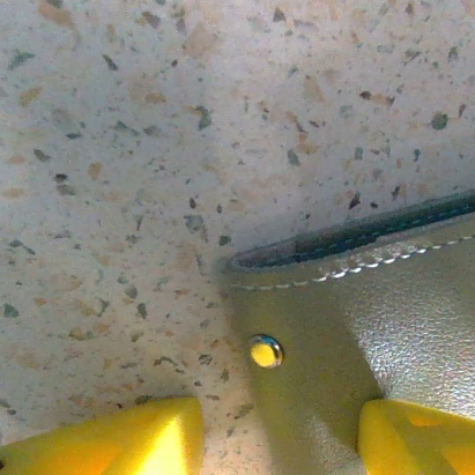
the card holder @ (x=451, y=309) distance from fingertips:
4 cm.
